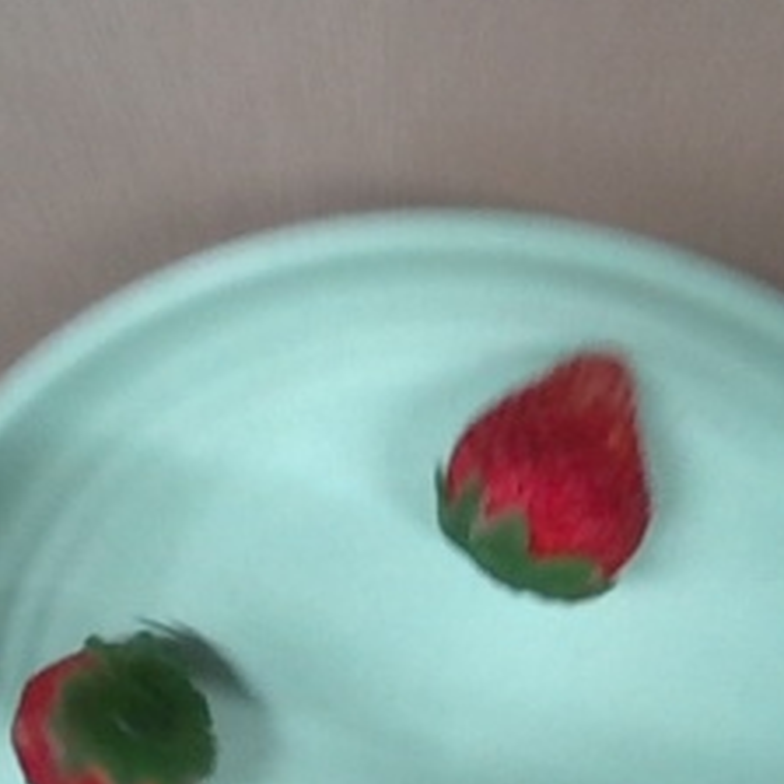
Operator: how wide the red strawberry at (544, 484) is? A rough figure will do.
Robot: About 0.03m
